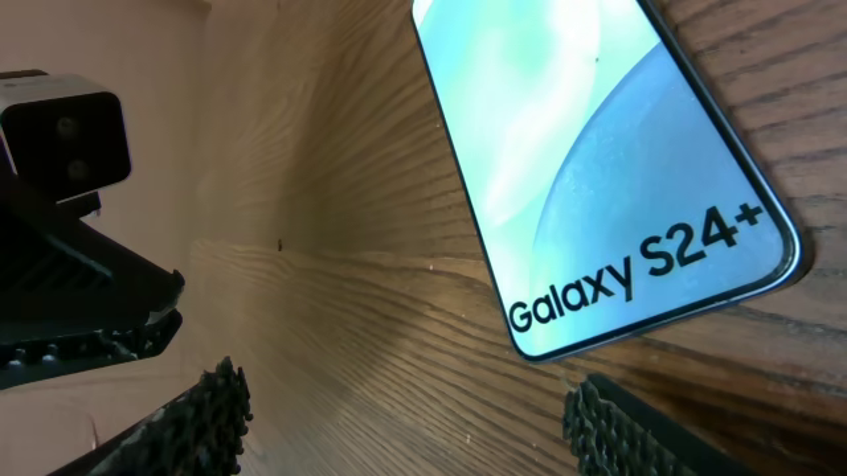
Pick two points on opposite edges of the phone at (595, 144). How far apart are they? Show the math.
True size ≈ 7.7 cm
Edges: (464, 186), (718, 106)
Apparent size = √((718 − 464)² + (186 − 106)²) = 266 px
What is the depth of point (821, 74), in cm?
8.2
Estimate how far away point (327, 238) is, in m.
0.261
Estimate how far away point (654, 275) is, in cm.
9.6
